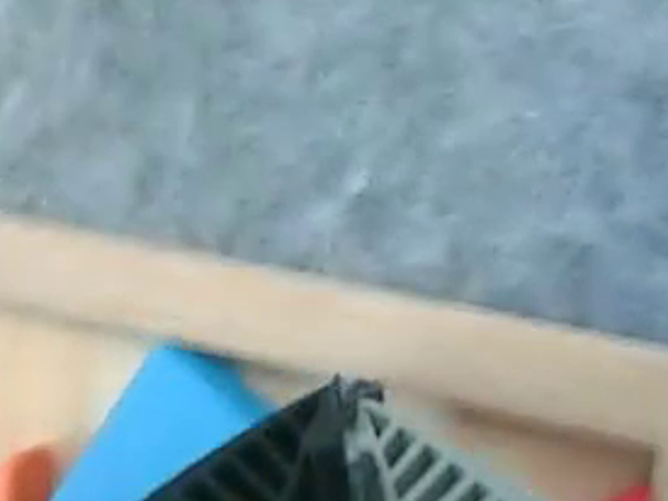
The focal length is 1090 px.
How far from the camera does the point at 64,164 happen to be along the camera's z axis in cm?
14.7

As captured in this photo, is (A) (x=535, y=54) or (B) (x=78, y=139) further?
(B) (x=78, y=139)

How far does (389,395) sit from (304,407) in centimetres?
1.3

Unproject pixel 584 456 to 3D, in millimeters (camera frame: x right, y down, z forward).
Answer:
(28, 23, 122)

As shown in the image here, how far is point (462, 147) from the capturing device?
0.127 meters

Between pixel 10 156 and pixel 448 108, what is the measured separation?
6.1cm

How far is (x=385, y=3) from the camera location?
0.129 m

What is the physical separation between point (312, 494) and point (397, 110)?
0.045 m

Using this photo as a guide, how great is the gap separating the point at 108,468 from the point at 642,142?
0.248 feet

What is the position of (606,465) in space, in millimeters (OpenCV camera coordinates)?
(30, 24, 121)

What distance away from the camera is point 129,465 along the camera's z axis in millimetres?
137

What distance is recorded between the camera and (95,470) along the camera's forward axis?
13.9 cm

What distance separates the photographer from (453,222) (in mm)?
128

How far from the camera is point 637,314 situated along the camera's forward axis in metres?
0.120

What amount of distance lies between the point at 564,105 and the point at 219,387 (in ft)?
0.174

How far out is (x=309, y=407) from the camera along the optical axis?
121mm

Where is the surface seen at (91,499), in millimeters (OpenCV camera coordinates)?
(-31, 31, 139)

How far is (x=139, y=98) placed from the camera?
0.467 ft
